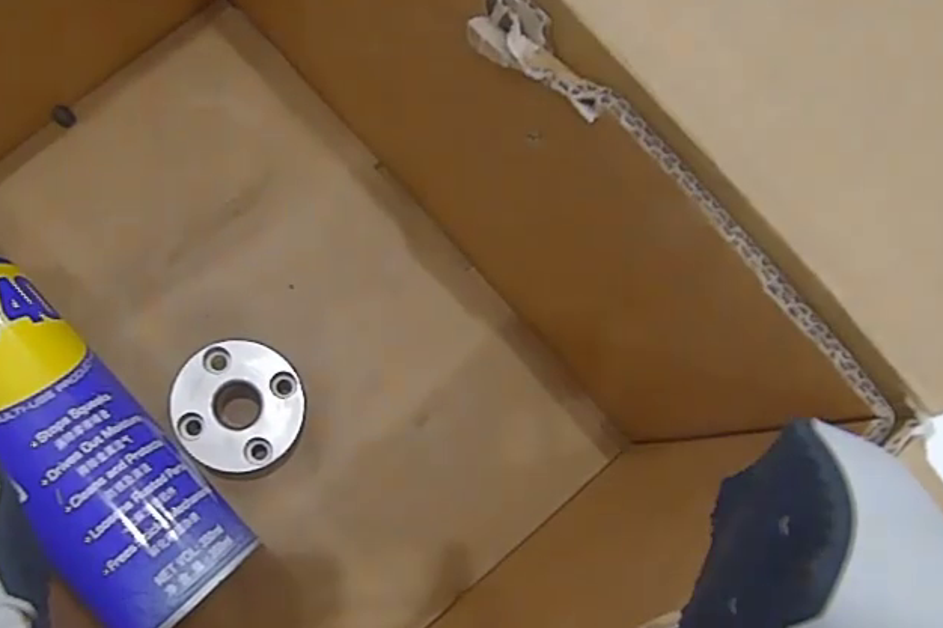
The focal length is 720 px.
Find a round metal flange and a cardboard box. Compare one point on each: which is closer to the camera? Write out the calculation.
Round metal flange: pixel (234, 393), depth ≈ 31.3 cm
Cardboard box: pixel (589, 51), depth ≈ 18.3 cm
Depths: 18.3 < 31.3
Closer: cardboard box
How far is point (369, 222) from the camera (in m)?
0.33
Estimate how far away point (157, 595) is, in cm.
25.2
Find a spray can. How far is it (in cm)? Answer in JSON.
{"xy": [127, 521], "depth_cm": 25.5}
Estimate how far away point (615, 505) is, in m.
0.28
